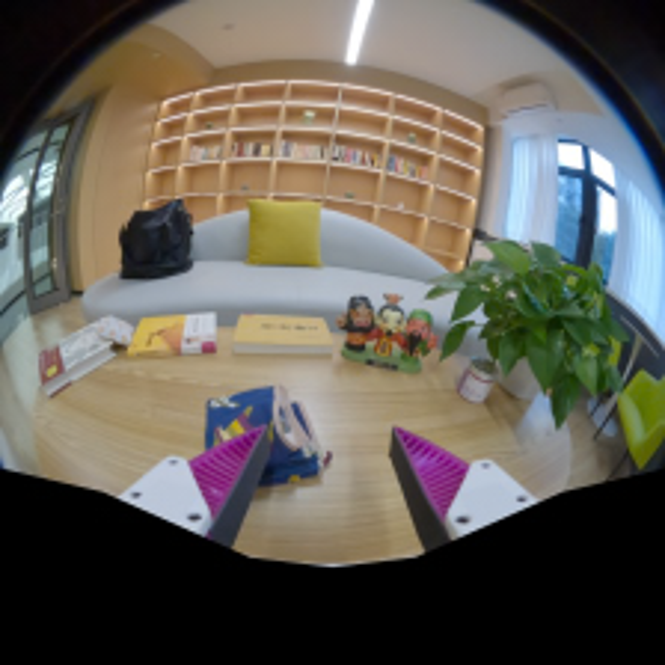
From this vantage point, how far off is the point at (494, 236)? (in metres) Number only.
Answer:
2.458
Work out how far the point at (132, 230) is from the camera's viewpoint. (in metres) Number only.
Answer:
0.770
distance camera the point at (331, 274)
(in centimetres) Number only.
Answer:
128.6
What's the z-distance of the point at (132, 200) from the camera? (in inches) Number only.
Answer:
74.9
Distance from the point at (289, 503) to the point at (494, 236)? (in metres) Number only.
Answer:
3.222
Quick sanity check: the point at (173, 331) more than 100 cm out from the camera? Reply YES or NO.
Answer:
NO
